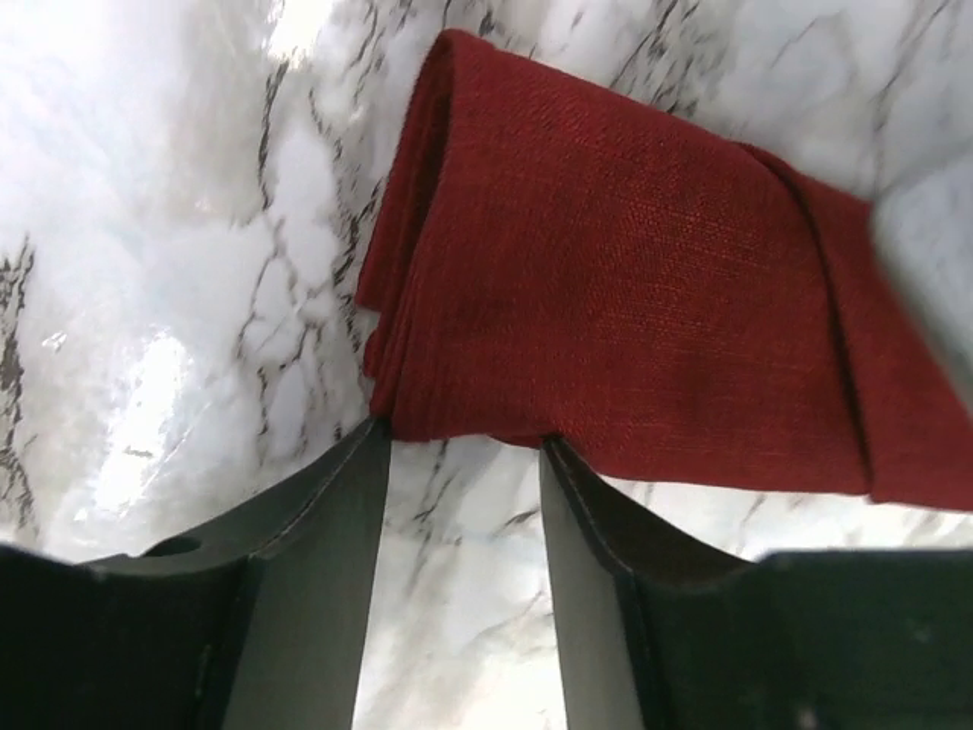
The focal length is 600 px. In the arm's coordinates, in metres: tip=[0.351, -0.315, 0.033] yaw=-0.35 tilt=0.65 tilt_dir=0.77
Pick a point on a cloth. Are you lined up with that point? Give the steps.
Cloth: at (605, 274)
Going straight down, the gripper lands at: (452, 429)
Gap right in the image ≈ 0.031 m
Gap up in the image ≈ 0.042 m
Image right, in the arm's axes = (cos(yaw), sin(yaw)) = (cos(-0.35), sin(-0.35)) = (0.939, -0.343)
Image up, in the arm's axes = (-sin(yaw), cos(yaw)) = (0.343, 0.939)
Move = gap right · image right + gap up · image up = 0.031 · (0.939, -0.343) + 0.042 · (0.343, 0.939) = (0.044, 0.029) m
Target = tip + move = (0.351, -0.315) + (0.044, 0.029) = (0.395, -0.286) m
Length of the move = √(0.044² + 0.029²) = 0.053 m
Lined up (within 0.02 m)? 0.053 ≥ 0.02, so no
